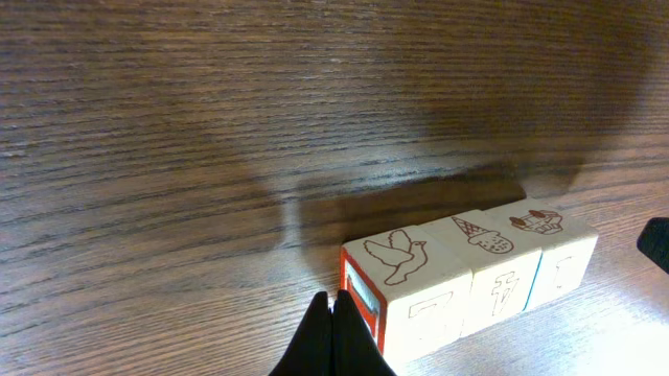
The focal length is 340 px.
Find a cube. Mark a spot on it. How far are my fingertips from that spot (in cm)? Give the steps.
Where the fingertips would meet: at (331, 308), depth ~ 9.5 cm
Cube: at (405, 277), depth ~ 9.9 cm
Forward = object depth - fingertip depth = 9.9 - 9.5 = 0.4 cm
Right of the fingertips ~ 2.1 cm
Down from the fingertips ~ -0.8 cm
Total distance = sqrt(forward**2 + right**2 + down**2) = sqrt(0.4**2 + 2.1**2 + (-0.8)**2) = 2.3 cm
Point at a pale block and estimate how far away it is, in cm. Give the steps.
Pixel: (566, 238)
Edge pixels: (531, 198), (571, 290)
Apparent size = sqrt((571 - 531)**2 + (290 - 198)**2) = 100 px
Actual size ~ 3.8 cm
Depth = focal length * actual size / apparent size = 340 * 3.8 / 100 = 12.9 cm
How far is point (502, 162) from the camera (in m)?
0.133
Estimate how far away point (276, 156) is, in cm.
9.4
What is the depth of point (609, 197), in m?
0.180
